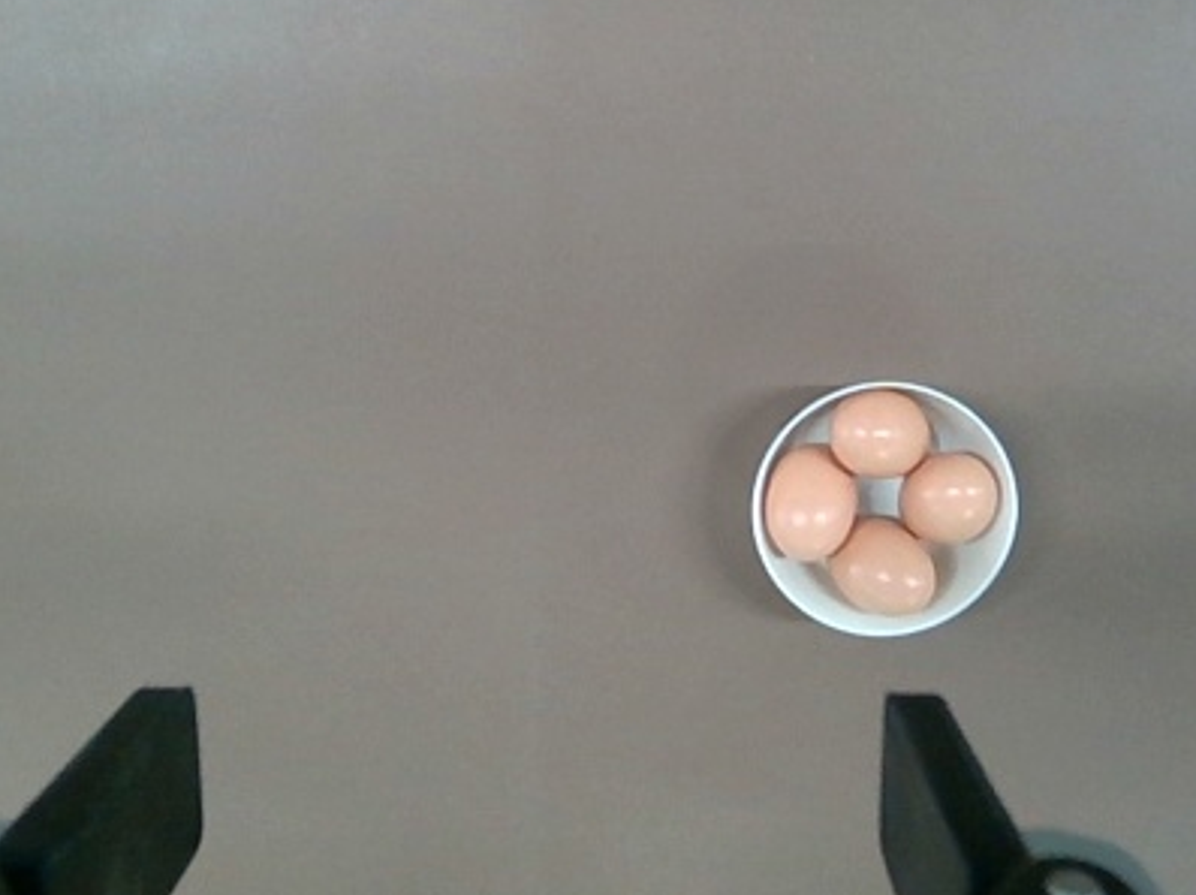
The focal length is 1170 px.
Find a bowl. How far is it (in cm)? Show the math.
Pixel: (965, 568)
Edge pixels: (791, 601), (976, 416)
Apparent size = √((976 - 791)² + (601 - 416)²) = 262 px
Real size ≈ 11.9 cm
Depth = focal length · real size / apparent size = 1170 · 11.9 / 262 = 53.1 cm
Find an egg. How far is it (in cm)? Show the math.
Pixel: (811, 492)
Edge pixels: (811, 447), (811, 558)
Apparent size = 558 - 447 = 111 px
Real size ≈ 5.0 cm
Depth = focal length · real size / apparent size = 1170 · 5.0 / 111 = 52.7 cm
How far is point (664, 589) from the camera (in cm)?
57.9
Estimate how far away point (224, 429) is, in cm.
57.8
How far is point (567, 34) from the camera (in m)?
0.547
